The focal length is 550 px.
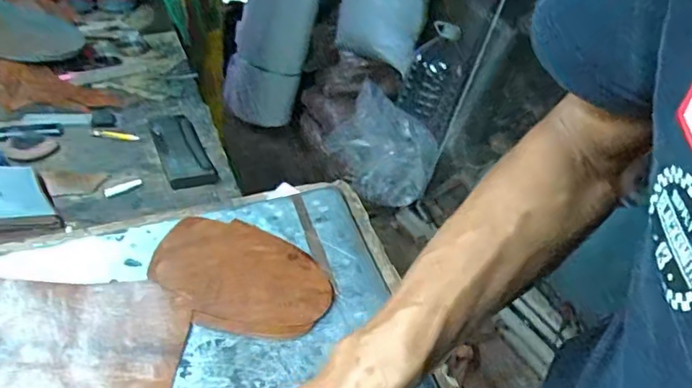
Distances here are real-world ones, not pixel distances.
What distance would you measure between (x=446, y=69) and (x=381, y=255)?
1.349 m

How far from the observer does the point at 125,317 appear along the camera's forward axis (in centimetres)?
45.5

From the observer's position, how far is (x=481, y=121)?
71.58 inches

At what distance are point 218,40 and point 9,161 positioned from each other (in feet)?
2.271

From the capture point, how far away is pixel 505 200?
13.95 inches

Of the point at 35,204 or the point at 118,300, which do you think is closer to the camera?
the point at 118,300

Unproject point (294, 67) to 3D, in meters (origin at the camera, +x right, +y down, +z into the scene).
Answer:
(-0.215, -0.528, 2.271)

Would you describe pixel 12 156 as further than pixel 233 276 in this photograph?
Yes

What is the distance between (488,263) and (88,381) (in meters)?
0.310

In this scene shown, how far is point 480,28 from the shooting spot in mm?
1708

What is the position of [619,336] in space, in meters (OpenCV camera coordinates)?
(0.147, 0.077, 0.293)

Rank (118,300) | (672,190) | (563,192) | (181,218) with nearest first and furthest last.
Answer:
1. (672,190)
2. (563,192)
3. (118,300)
4. (181,218)

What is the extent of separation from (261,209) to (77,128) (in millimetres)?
312

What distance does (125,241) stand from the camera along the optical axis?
20.46 inches

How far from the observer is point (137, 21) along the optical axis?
1.087 meters

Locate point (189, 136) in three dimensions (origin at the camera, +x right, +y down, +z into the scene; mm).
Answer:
(-203, -75, 708)

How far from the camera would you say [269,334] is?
453 mm

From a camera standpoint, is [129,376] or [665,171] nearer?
[665,171]

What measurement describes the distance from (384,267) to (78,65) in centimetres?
60.5

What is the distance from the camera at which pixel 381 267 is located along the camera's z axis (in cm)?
52.2

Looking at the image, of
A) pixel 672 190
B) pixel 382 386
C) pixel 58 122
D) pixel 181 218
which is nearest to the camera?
pixel 672 190

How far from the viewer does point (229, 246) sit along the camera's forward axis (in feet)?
1.691

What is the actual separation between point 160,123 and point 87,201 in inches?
6.21
